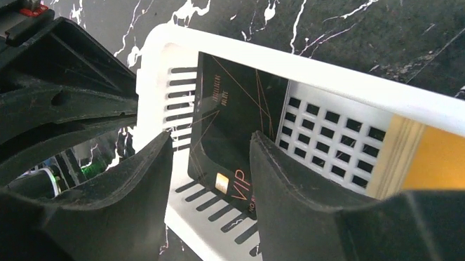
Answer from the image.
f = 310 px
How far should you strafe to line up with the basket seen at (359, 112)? 0.061 m to the right to line up with the basket.
